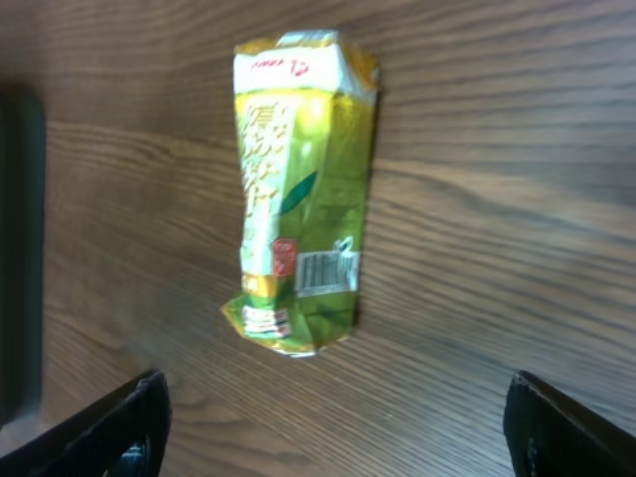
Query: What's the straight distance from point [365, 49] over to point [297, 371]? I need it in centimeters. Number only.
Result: 16.5
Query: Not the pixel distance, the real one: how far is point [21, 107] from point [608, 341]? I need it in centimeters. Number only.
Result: 45.8
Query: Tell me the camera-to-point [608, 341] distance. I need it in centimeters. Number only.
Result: 14.7
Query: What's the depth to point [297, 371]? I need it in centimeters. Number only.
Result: 23.4
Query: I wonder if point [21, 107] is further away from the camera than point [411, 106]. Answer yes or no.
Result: yes
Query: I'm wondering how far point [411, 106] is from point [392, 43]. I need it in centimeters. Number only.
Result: 3.0
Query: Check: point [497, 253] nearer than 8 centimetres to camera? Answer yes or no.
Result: no
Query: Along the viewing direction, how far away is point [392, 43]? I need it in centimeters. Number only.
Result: 18.8
